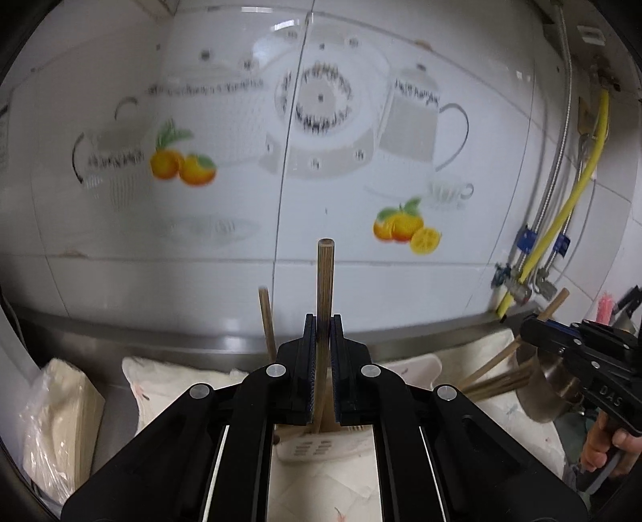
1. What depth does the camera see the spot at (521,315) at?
The distance from the camera to the spot at (521,315) is 17.3 inches.
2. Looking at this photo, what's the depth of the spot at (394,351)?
Relative to the camera, the spot at (394,351) sits at a depth of 13.5 inches.
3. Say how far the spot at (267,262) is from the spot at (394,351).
Straight-line distance, the spot at (267,262) to the spot at (394,351): 9.1 inches.
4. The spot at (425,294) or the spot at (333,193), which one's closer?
When the spot at (333,193) and the spot at (425,294) are compared by distance to the camera, the closer is the spot at (333,193).
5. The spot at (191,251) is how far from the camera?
The picture puts the spot at (191,251) at a depth of 8.8 inches.
